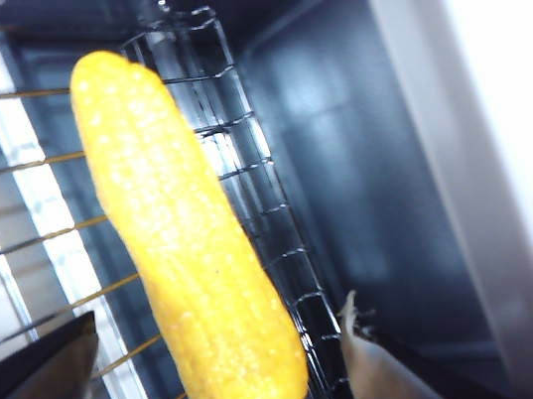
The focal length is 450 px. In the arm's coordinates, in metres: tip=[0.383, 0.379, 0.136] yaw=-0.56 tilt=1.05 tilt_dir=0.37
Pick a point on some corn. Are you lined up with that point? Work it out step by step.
Corn: pixel (186, 257)
Where the gripper would land if lowered vertically: (222, 323)
Gap right in the image ≈ -0.011 m
Gap up in the image ≈ 0.019 m
Image right, in the arm's axes = (cos(yaw), sin(yaw)) = (cos(-0.56), sin(-0.56)) = (0.847, -0.531)
Image up, in the arm's axes = (-sin(yaw), cos(yaw)) = (0.531, 0.847)
Move = gap right × image right + gap up × image up = -0.011 × (0.847, -0.531) + 0.019 × (0.531, 0.847) = (0.001, 0.022) m
Target = tip + move = (0.383, 0.379) + (0.001, 0.022) = (0.384, 0.401) m
Length of the move = √(0.001² + 0.022²) = 0.022 m
Lined up (within 0.02 m)? 0.022 ≥ 0.02, so no
